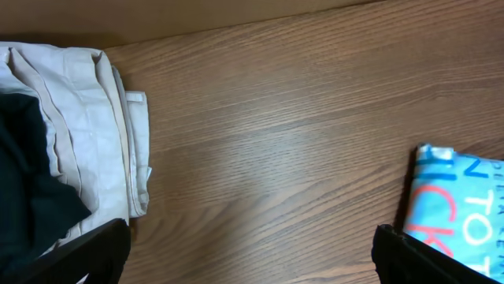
fingertip-to-black garment @ 42,208 distance ... 248 mm
